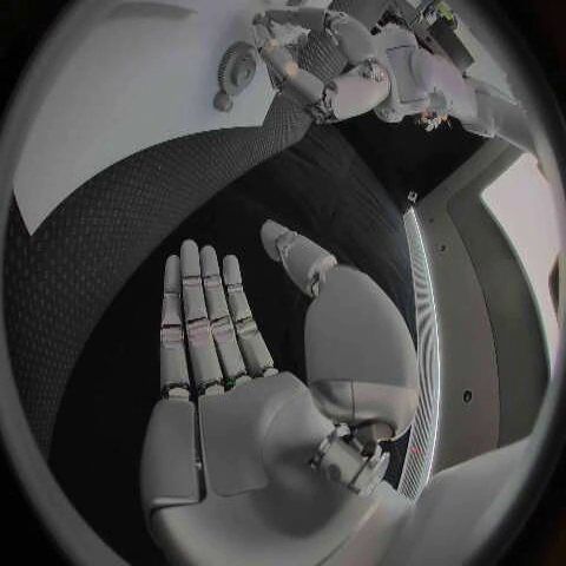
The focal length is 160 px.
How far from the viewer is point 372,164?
6.221 feet

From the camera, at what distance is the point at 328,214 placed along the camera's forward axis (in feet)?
3.888

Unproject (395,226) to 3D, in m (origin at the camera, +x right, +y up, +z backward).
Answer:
(1.683, 0.640, -1.860)

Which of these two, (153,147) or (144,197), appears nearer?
(153,147)

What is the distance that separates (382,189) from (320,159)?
1.371 meters

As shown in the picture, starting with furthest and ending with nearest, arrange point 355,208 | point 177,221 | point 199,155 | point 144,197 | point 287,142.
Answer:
point 355,208 → point 287,142 → point 177,221 → point 199,155 → point 144,197

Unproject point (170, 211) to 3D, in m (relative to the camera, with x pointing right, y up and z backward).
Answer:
(-0.178, 0.094, -0.218)

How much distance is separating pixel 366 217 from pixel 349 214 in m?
0.302

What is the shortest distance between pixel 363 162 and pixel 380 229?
38.22 inches

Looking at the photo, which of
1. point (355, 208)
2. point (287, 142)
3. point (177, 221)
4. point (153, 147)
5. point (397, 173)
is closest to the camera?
point (153, 147)

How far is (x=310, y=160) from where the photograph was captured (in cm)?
125.3

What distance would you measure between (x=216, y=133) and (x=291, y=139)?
1.481 feet

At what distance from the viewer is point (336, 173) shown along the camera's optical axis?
1.405 metres

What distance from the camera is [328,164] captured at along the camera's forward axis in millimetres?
1374

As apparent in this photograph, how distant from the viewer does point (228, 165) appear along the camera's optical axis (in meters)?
0.295

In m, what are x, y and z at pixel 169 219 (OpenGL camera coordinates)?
(-0.186, 0.086, -0.226)

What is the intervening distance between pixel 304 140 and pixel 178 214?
1487mm

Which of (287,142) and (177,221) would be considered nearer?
(177,221)

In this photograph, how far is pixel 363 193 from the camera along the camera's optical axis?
5.197 feet

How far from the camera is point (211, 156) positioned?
0.226 meters

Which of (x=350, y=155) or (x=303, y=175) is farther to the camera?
(x=350, y=155)

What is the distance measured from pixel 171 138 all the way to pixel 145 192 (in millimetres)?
64

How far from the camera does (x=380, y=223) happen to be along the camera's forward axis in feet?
5.305
